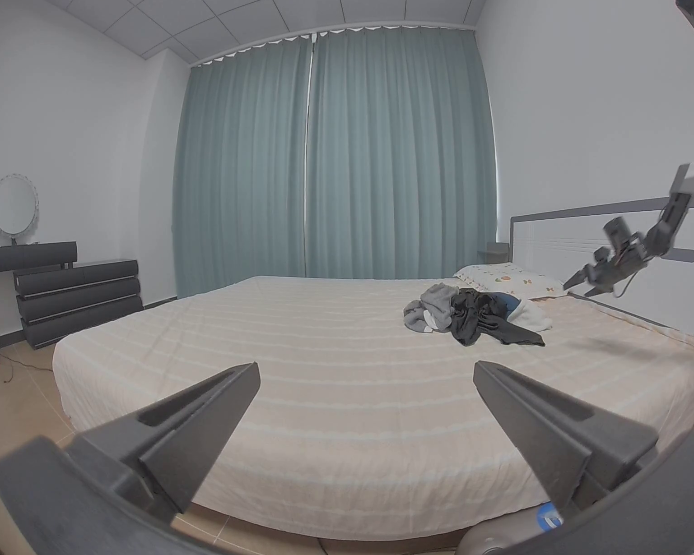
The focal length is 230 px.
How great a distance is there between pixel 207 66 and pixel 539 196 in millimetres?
3658

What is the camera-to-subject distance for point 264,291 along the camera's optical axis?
131.3 centimetres

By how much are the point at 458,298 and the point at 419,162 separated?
4.803 feet

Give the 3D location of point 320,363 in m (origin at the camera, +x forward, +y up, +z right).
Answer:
(0.573, -0.215, -0.068)

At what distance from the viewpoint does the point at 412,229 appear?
1901mm

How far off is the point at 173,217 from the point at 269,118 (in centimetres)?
153.6

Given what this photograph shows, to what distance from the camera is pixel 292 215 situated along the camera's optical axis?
204.2cm

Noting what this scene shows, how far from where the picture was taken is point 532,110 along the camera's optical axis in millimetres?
999

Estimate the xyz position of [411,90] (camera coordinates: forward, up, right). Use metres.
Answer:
(1.663, 1.689, 0.562)

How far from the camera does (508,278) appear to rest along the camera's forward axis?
101.7 centimetres

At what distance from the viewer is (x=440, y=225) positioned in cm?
186.0

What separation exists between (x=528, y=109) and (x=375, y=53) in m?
1.541

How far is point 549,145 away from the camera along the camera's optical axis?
36.52 inches

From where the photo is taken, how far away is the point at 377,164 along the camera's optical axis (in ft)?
6.059

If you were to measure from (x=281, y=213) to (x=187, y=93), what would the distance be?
6.922 ft

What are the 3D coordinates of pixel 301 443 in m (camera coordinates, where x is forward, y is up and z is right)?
(0.331, -0.265, -0.075)

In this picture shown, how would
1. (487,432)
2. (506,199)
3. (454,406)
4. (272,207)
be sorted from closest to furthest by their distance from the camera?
1. (487,432)
2. (454,406)
3. (506,199)
4. (272,207)

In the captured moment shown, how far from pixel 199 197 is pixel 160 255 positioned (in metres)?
0.775

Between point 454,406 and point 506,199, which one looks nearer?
point 454,406

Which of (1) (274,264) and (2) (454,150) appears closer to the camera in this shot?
(2) (454,150)

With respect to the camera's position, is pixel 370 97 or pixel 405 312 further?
pixel 370 97

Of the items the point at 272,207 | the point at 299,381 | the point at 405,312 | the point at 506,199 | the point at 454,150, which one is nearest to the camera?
the point at 299,381

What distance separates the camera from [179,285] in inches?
94.87
